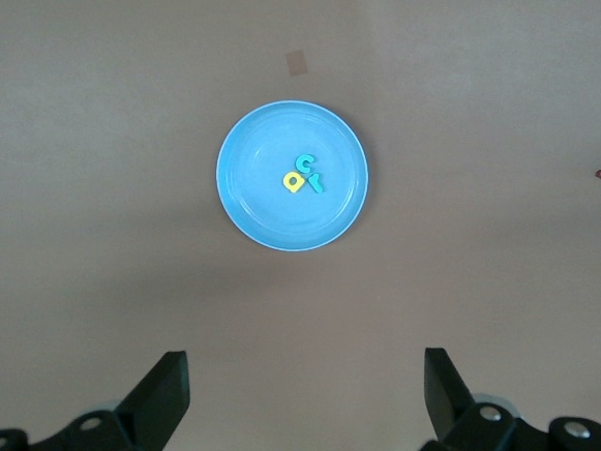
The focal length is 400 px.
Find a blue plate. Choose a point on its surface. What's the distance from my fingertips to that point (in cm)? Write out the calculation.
Where the fingertips would meet: pixel (309, 358), depth ≈ 16.4 cm
Blue plate: pixel (259, 208), depth ≈ 55.0 cm
Forward = object depth − fingertip depth = 55.0 − 16.4 = 38.6 cm
Right of the fingertips ≈ -9.3 cm
Down from the fingertips ≈ -6.1 cm
Straight-line distance = √(forward² + right² + down²) = √(38.6² + (-9.3)² + (-6.1)²) = 40.2 cm
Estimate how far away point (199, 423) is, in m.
0.62
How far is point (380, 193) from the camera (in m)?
0.55
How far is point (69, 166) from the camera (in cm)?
54.4
